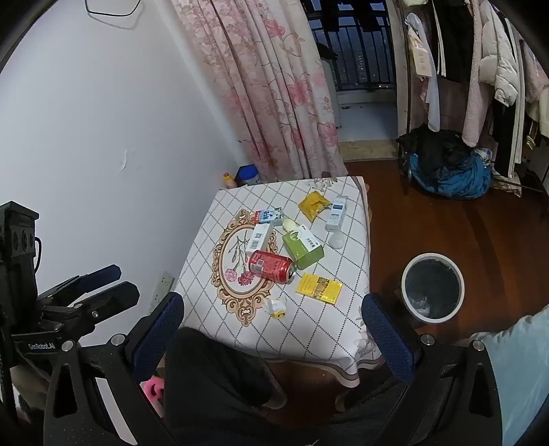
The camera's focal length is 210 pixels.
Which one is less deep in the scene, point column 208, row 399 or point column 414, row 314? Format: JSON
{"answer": "point column 208, row 399"}
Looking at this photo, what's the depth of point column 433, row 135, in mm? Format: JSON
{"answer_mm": 849}
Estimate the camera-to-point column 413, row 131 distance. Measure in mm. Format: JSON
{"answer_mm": 1012}
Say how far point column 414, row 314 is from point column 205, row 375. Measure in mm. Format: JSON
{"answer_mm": 585}
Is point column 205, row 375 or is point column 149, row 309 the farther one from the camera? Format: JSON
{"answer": "point column 149, row 309"}
